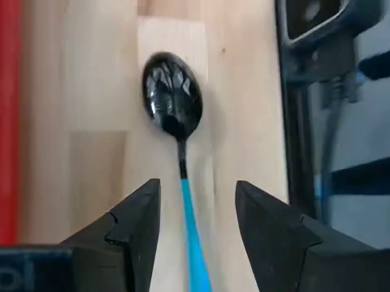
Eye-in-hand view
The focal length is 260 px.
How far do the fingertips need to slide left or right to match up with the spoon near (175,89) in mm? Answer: 12 millimetres to the left.
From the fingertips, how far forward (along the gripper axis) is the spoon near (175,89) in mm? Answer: 73 millimetres.
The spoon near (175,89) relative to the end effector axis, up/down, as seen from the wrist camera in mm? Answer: 33 millimetres up.
